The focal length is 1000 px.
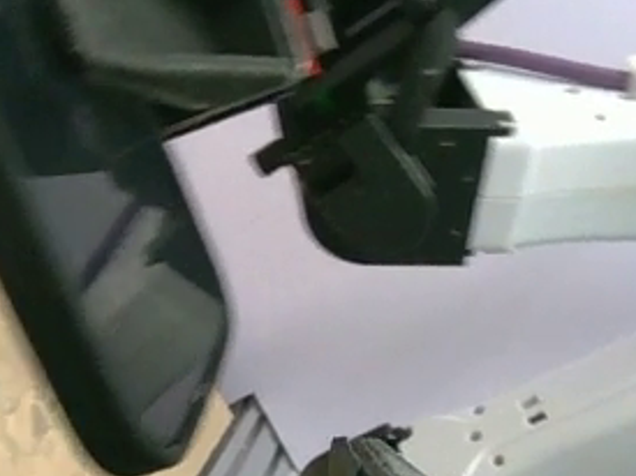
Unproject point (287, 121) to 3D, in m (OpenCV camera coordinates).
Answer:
(-0.012, -0.039, 0.342)

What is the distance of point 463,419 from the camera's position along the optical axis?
491mm

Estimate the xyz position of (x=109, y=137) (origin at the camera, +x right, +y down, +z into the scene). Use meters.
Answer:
(-0.038, -0.018, 0.176)

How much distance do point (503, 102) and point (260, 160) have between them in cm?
8.9

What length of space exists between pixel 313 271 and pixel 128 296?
624 mm

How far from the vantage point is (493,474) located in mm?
464

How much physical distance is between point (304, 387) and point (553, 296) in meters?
0.204

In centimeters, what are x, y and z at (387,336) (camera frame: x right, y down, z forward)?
(5.1, 7.8, 78.6)

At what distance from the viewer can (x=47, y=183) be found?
144 mm

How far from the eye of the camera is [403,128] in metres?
0.341

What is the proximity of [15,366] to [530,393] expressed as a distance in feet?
0.839

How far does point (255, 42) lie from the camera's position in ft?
0.761

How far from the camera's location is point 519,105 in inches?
14.42

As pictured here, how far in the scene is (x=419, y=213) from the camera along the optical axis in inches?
13.71

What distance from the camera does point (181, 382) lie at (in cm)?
16.6

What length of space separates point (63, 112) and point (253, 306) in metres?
0.638

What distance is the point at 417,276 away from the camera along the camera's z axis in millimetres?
772

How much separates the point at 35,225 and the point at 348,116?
20.5 cm
